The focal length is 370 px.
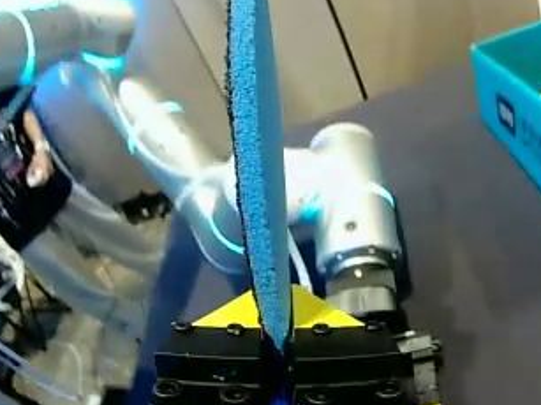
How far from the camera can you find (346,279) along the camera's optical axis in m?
0.352

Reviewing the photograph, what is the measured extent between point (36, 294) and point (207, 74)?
189.6 centimetres

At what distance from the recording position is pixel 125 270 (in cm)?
203.8

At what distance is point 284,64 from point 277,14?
25.1 centimetres

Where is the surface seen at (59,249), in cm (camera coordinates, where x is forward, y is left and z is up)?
(128.0, 82.3, -20.7)

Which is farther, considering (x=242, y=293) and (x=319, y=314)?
(x=242, y=293)

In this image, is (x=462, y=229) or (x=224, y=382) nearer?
(x=224, y=382)

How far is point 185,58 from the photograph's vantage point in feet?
6.136

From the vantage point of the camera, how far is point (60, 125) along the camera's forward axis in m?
2.218

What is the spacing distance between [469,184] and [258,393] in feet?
1.696

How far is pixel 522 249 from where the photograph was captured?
1.244 ft

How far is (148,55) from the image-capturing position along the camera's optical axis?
70.95 inches

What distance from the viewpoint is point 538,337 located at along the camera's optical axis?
0.979 feet

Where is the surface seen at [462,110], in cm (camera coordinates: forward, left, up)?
(61.9, -36.4, 16.6)

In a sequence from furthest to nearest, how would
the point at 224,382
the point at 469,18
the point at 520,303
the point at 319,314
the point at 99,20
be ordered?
the point at 469,18, the point at 99,20, the point at 520,303, the point at 319,314, the point at 224,382

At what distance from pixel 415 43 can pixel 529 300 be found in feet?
4.909

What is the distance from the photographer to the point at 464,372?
1.050 ft

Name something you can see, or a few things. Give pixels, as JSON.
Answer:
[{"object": "insole", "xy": [256, 124]}]
